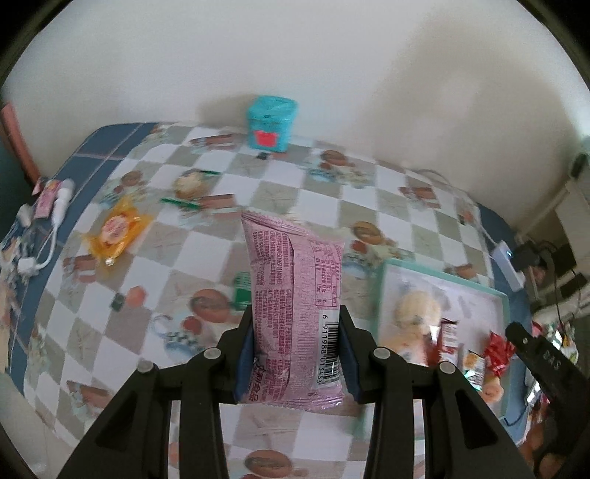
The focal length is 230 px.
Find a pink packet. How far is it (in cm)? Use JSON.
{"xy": [295, 266], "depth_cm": 9.8}
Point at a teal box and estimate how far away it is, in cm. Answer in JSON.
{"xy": [271, 115], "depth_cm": 32.1}
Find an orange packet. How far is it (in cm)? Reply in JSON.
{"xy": [124, 225], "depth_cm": 24.0}
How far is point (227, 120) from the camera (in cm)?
41.6
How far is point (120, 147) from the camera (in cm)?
36.8
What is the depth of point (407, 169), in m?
0.422
